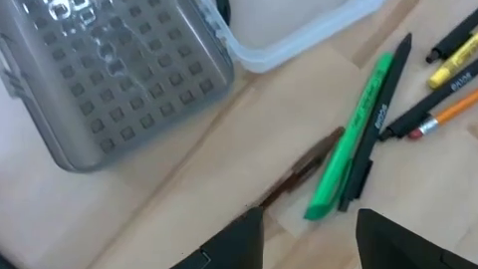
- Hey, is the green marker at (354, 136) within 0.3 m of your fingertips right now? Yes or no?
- yes
